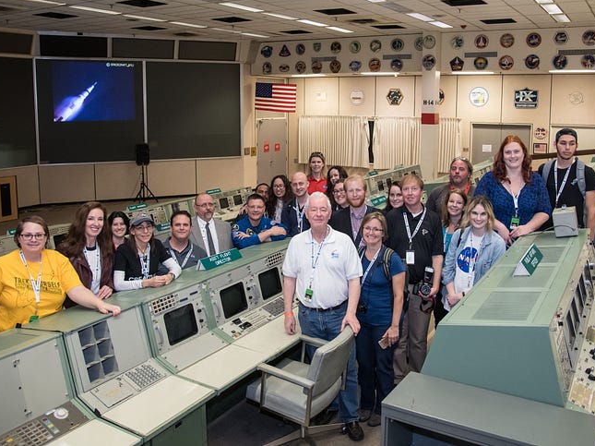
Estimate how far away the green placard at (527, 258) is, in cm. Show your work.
Edge pixels: (536, 245), (515, 276)
Actual size ≈ 19.4 cm
Size in pixels = √((536 − 515)² + (276 − 245)²) = 37 px
Focal length ≈ 600 px
Distance from the camera = focal length × actual size / size in pixels = 600 × 19.4 / 37 = 314.6 cm
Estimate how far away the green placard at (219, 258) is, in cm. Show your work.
Edge pixels: (197, 266), (240, 253)
Actual size ≈ 30.9 cm
Size in pixels = √((240 − 197)² + (266 − 253)²) = 45 px
Distance from the camera = focal length × actual size / size in pixels = 600 × 30.9 / 45 = 412.0 cm
